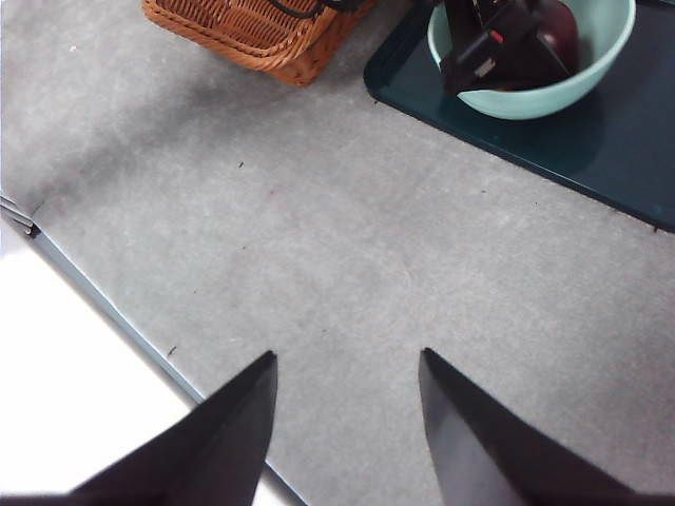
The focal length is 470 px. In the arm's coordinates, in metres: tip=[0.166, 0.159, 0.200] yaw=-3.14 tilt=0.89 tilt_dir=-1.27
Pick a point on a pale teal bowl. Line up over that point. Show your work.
Pale teal bowl: at (605, 21)
Spot straight below the gripper: (448, 435)
Offset right in the picture ≈ 0.126 m
Offset up in the picture ≈ 0.238 m
Picture right, in the arm's axes = (cos(yaw), sin(yaw)) = (cos(-3.14), sin(-3.14)) = (-1.000, -0.002)
Picture up, in the arm's axes = (-sin(yaw), cos(yaw)) = (0.002, -1.000)
Move = offset right × picture right + offset up × picture up = 0.126 × (-1.000, -0.002) + 0.238 × (0.002, -1.000) = (-0.126, -0.238) m
Goal = tip + move = (0.166, 0.159) + (-0.126, -0.238) = (0.040, -0.079) m
Distance to move = √((-0.126)² + (-0.238)²) = 0.269 m
Lined up to begin with (within 0.02 m)? 0.269 ≥ 0.02, so no
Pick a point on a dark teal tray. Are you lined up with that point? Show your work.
Dark teal tray: at (608, 147)
Spot straight below the gripper: (448, 435)
Offset right in the picture ≈ 0.117 m
Offset up in the picture ≈ 0.171 m
Picture right, in the arm's axes = (cos(yaw), sin(yaw)) = (cos(-3.14), sin(-3.14)) = (-1.000, -0.002)
Picture up, in the arm's axes = (-sin(yaw), cos(yaw)) = (0.002, -1.000)
Move = offset right × picture right + offset up × picture up = 0.117 × (-1.000, -0.002) + 0.171 × (0.002, -1.000) = (-0.117, -0.171) m
Goal = tip + move = (0.166, 0.159) + (-0.117, -0.171) = (0.049, -0.012) m
Distance to move = √((-0.117)² + (-0.171)²) = 0.207 m
Lined up (within 0.02 m)? 0.207 ≥ 0.02, so no
